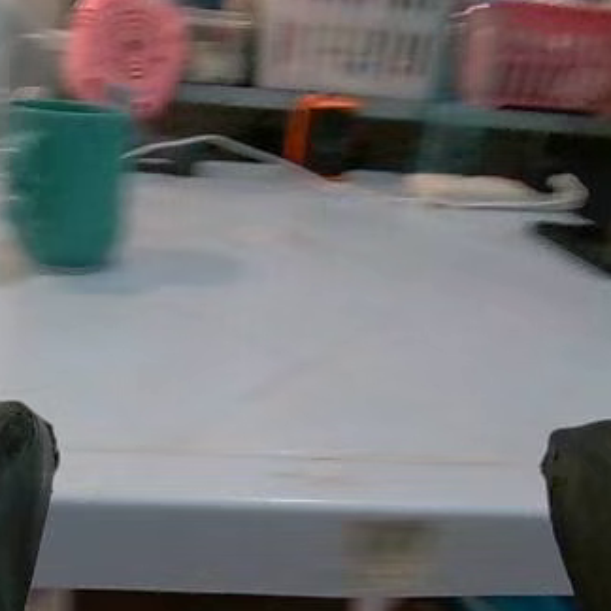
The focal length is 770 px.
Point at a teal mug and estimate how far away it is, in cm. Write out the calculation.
Pixel: (42, 155)
Edges: (8, 179), (124, 191)
Apparent size = √((124 - 8)² + (191 - 179)²) = 117 px
Physical size ≈ 6.6 cm
Depth = focal length × physical size / apparent size = 770 × 6.6 / 117 = 43.4 cm
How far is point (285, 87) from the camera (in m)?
0.911
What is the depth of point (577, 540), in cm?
9.4
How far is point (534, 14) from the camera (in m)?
0.871
